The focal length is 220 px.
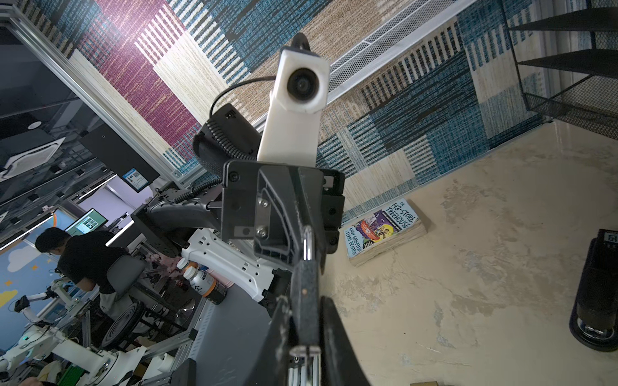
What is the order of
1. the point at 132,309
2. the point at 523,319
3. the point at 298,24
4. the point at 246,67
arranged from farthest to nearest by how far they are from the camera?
the point at 132,309, the point at 246,67, the point at 298,24, the point at 523,319

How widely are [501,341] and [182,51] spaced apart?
2.744 feet

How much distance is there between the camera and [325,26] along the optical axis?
51.3 cm

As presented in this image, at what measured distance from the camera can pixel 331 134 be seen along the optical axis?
2.110 ft

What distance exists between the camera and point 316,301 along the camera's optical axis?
8.1cm

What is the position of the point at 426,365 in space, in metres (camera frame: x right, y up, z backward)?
(0.194, -0.264, -0.349)

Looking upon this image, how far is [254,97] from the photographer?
0.60 metres

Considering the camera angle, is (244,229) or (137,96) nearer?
(244,229)

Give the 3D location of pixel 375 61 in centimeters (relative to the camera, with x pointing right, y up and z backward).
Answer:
(15.0, 26.0, -46.9)

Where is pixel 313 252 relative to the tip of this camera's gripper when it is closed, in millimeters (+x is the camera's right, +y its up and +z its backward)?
(5, 25, -1)

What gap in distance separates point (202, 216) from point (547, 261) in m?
0.54

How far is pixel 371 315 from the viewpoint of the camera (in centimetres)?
45.8

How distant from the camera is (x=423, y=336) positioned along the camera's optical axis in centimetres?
37.8

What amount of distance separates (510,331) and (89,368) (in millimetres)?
1205

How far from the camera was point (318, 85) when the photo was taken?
0.15 metres

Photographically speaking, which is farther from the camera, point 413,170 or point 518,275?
point 413,170

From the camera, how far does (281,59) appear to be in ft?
0.47

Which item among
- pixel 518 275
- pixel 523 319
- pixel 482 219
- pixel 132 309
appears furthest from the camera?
pixel 132 309

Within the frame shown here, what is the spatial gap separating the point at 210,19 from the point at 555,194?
0.81m

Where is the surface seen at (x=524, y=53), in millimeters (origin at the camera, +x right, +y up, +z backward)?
(523, 306, -520)

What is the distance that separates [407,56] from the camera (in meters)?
0.54

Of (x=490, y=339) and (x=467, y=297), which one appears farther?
(x=467, y=297)

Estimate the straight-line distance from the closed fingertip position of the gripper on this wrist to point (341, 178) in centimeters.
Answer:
12.5

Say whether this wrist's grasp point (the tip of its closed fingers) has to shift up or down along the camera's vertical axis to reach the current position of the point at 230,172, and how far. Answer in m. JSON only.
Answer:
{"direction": "up", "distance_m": 0.063}

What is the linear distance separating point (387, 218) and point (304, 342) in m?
0.56

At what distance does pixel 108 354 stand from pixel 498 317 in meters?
1.19

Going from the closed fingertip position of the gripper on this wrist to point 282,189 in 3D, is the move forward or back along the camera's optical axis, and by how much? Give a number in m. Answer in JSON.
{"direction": "forward", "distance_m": 0.042}
